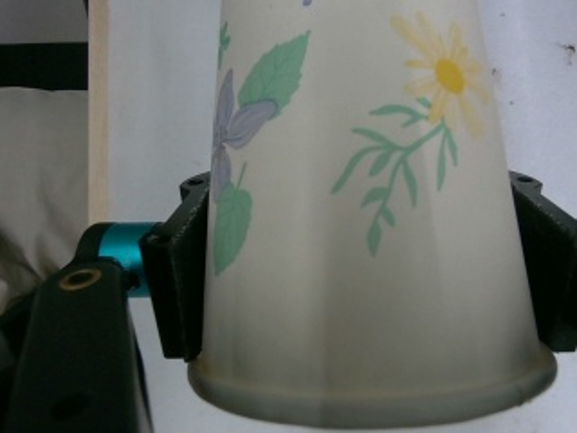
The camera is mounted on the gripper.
camera-to-cup @ [357, 224] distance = 2.3 inches.
the spot at pixel [80, 119] range from camera = 14.9 inches.
distance from the cup @ [357, 224] to the spot at pixel [311, 372] = 0.9 inches.
